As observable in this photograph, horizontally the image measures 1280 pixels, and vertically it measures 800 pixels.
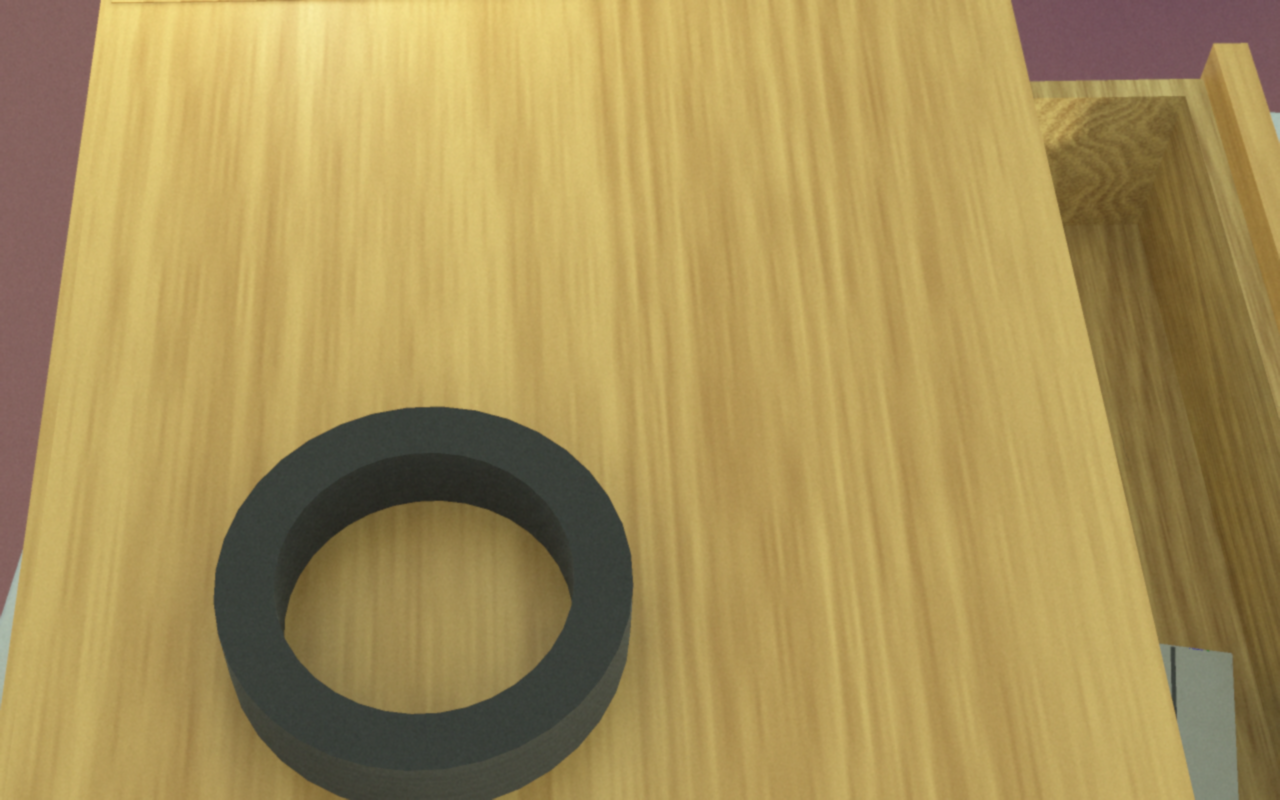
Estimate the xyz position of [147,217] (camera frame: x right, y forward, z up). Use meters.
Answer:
(-0.149, 0.599, 0.055)

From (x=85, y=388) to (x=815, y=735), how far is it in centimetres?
22.7

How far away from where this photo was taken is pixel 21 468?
1820 millimetres

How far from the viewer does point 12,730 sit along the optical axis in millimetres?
501

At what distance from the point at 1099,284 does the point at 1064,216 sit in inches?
1.19

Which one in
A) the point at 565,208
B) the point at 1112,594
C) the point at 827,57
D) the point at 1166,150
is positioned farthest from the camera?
the point at 1166,150

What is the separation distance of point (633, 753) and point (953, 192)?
21.5 cm

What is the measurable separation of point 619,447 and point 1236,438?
0.22m

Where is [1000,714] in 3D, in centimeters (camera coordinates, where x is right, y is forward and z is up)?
(9.3, 51.3, -8.1)

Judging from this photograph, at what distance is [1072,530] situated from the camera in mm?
546

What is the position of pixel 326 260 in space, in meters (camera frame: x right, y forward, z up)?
(-0.094, 0.591, 0.042)

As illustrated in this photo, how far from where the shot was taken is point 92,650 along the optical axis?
1.689 ft

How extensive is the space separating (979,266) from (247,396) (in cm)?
22.0

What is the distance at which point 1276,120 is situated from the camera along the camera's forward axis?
1095mm

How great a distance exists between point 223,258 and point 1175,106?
33.3 centimetres

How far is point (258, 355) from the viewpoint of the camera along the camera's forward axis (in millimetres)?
571

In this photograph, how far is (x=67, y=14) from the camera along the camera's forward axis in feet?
7.07

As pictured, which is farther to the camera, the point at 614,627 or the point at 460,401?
the point at 460,401

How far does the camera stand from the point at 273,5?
2.139 ft

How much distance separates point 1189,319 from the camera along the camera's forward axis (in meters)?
0.69

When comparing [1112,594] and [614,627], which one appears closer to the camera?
[614,627]

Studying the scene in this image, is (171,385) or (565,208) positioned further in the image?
(565,208)

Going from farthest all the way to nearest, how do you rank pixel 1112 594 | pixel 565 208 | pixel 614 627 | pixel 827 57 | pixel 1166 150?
pixel 1166 150, pixel 827 57, pixel 565 208, pixel 1112 594, pixel 614 627
